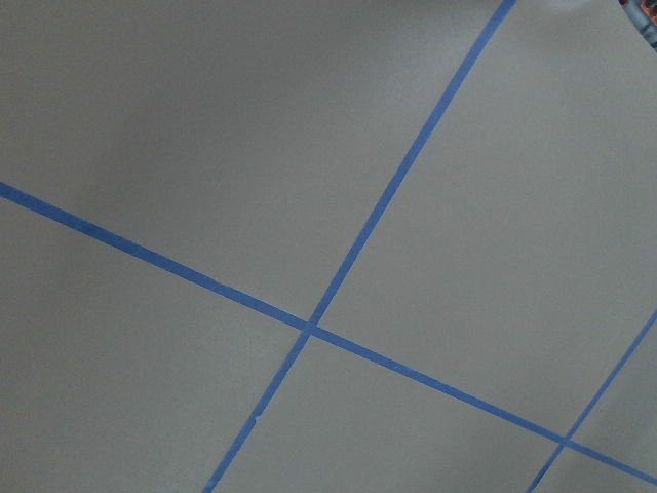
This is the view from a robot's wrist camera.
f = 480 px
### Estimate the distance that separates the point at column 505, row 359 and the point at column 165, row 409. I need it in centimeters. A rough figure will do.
They're about 36 cm apart.

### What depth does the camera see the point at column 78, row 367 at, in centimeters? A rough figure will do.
Roughly 39 cm.

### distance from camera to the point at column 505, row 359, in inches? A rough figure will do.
Roughly 21 in from the viewpoint.

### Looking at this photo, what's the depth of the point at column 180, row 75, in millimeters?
353 mm, roughly.

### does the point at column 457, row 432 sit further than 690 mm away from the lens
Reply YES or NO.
NO

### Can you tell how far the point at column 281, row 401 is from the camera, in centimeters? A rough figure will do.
46 cm, roughly.

